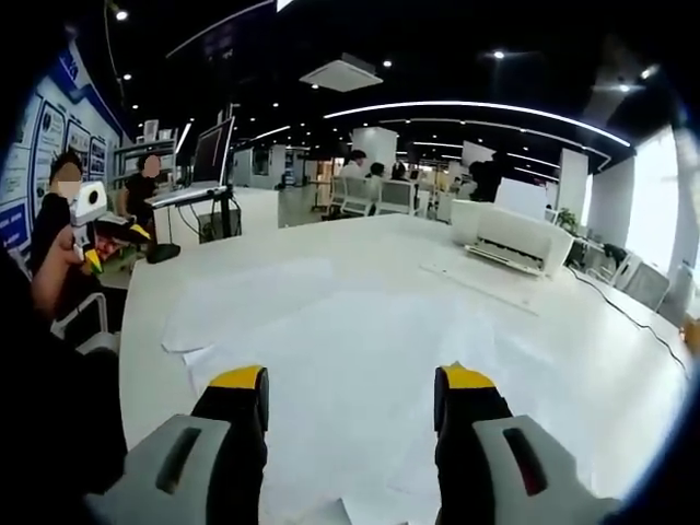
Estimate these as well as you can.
Which is the more faraway one, point [186, 354] or the printer at [511, 241]?
The printer at [511, 241]
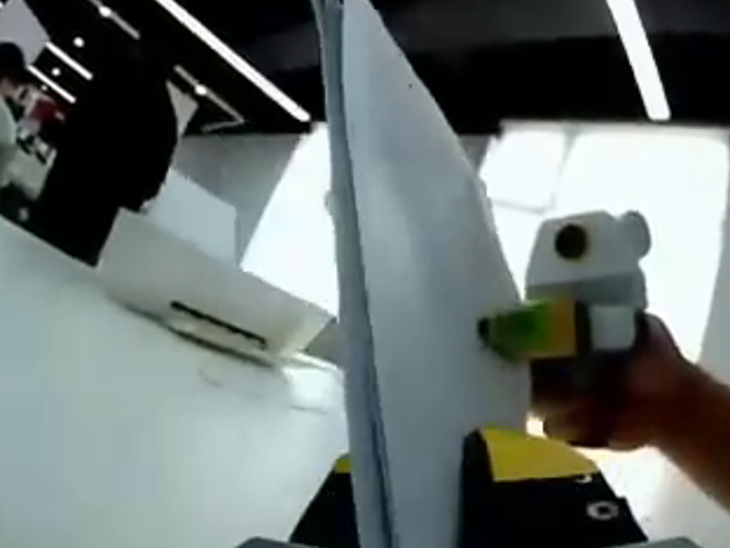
Which is the more faraway one, point [607, 195] or point [623, 26]?
Point [607, 195]
